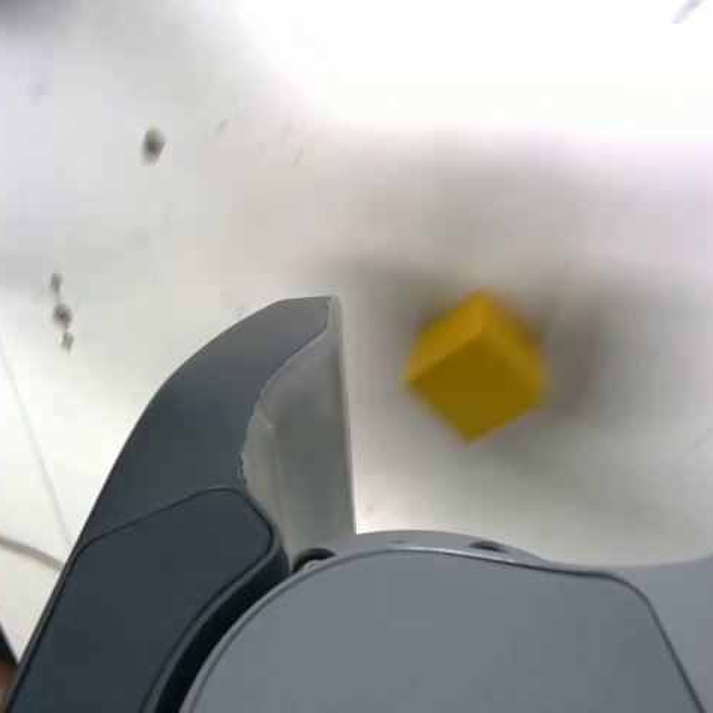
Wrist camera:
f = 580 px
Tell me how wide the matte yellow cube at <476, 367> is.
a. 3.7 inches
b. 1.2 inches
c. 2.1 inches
c.

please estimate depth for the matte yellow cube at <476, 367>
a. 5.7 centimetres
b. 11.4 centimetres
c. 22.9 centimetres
c.

